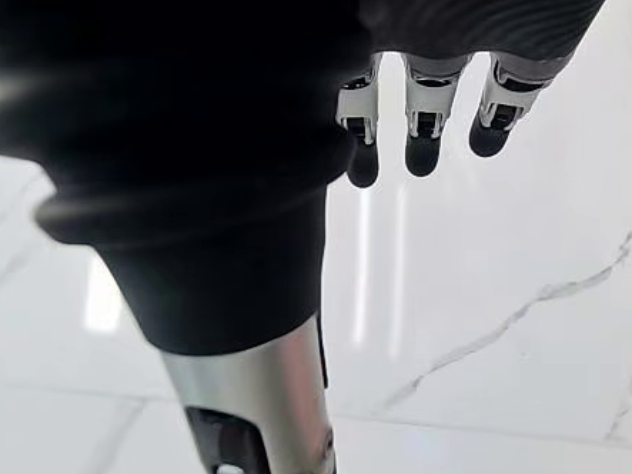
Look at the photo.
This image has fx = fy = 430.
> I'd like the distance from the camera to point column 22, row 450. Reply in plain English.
Roughly 55.2 centimeters from the viewpoint.
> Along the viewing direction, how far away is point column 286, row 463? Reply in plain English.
Roughly 7.1 centimeters from the viewpoint.
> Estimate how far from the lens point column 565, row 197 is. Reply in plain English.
That's 49.3 centimeters.
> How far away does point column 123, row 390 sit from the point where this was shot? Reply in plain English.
Roughly 52.8 centimeters from the viewpoint.
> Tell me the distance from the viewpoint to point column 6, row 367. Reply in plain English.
It's roughly 60.3 centimeters from the lens.
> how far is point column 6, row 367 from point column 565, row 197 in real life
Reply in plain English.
approx 75.2 centimeters
